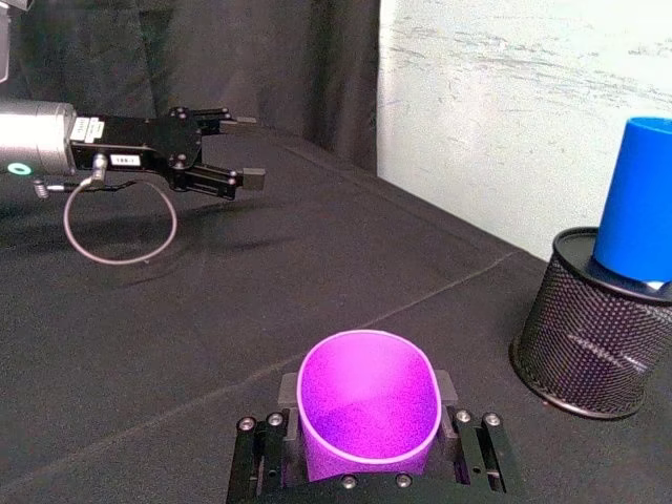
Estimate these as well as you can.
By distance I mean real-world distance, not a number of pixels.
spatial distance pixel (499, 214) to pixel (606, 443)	60 centimetres
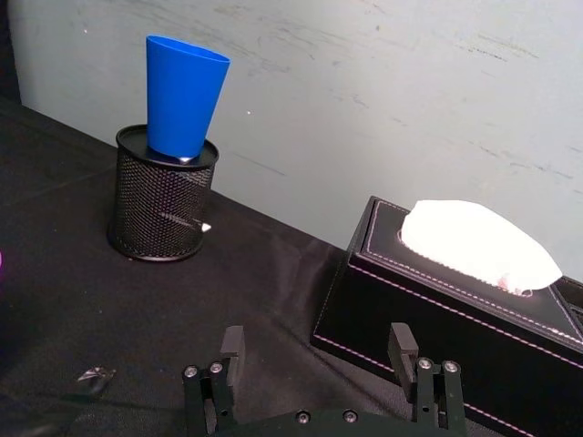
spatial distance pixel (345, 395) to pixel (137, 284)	18 centimetres
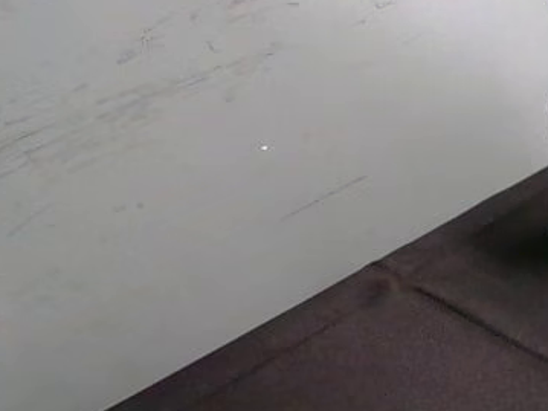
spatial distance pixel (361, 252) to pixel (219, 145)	24 centimetres
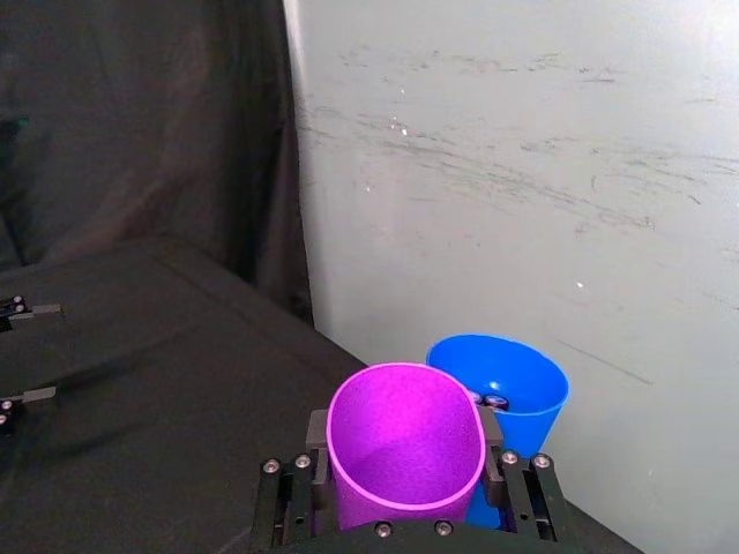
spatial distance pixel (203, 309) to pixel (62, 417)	20 centimetres
